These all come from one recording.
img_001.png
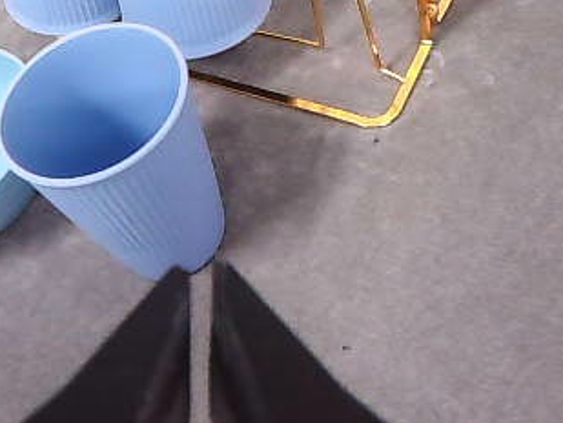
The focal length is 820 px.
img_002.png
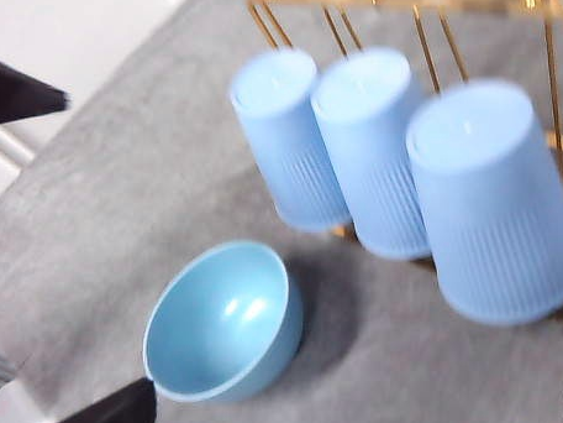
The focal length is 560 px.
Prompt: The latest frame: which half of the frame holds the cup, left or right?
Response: Right

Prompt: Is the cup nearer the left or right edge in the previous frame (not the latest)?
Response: Left

